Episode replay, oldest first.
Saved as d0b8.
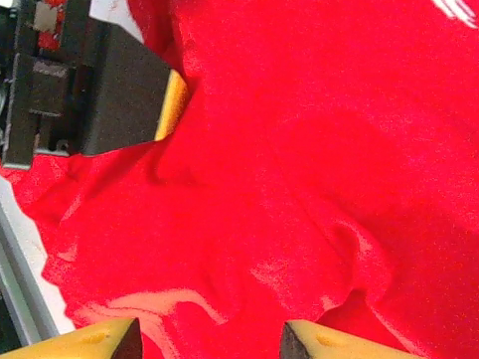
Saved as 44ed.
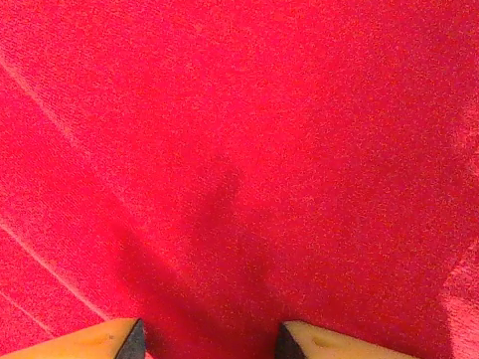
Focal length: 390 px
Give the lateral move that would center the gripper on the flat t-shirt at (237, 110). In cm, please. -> right 0.5
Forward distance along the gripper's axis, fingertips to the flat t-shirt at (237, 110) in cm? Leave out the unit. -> 1.0
